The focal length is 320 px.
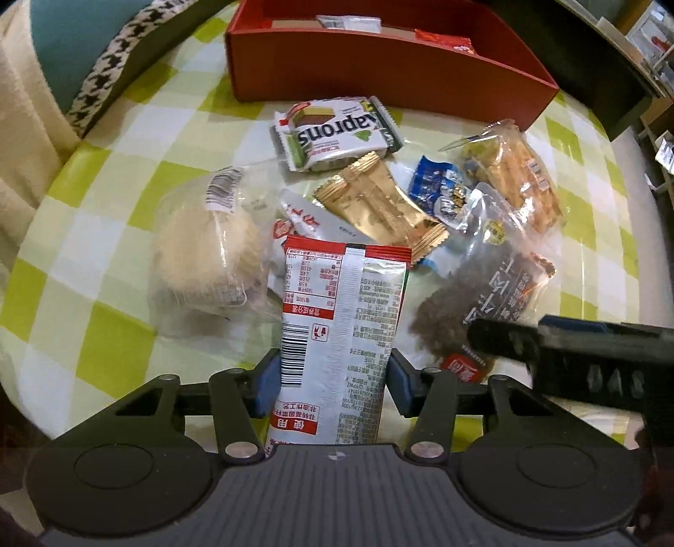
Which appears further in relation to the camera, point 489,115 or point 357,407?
point 489,115

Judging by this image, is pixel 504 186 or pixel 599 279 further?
pixel 599 279

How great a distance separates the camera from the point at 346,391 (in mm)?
138

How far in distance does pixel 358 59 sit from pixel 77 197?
0.786 ft

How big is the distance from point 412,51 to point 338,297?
0.186 meters

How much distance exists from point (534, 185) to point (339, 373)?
0.634ft

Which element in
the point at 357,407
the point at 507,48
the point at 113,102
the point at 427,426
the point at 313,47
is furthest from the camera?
the point at 507,48

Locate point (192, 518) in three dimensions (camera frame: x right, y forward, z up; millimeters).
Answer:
(-24, 38, -39)

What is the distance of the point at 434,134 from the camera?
0.233m

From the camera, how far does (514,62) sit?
0.234m

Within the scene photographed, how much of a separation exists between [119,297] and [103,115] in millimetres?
178

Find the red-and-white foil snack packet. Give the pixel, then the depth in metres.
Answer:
(341, 333), 0.140 metres

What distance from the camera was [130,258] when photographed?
176 millimetres

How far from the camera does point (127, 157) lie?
19.3cm

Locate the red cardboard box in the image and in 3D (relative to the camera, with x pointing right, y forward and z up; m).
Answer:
(379,72), at (0.032, 0.198, 0.161)

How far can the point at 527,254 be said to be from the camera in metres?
0.179

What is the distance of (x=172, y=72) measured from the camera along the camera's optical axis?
22.3 centimetres

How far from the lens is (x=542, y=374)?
0.090 m

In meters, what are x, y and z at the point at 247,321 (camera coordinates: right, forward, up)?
(-0.052, 0.177, -0.021)
